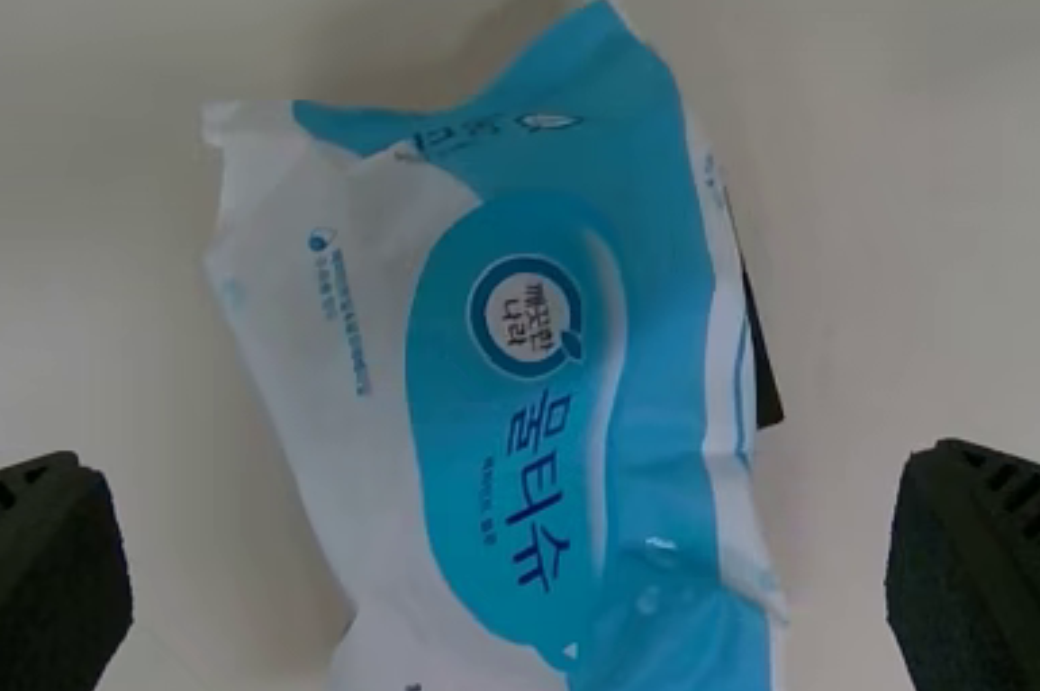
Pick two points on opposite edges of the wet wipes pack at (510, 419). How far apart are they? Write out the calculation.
Real size ≈ 8.1 cm
Endpoints: (294, 474), (753, 359)
Apparent size = sqrt((753 - 294)^2 + (474 - 359)^2) = 473 px
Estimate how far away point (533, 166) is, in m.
0.17
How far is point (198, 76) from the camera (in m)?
0.21
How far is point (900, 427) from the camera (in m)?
0.23
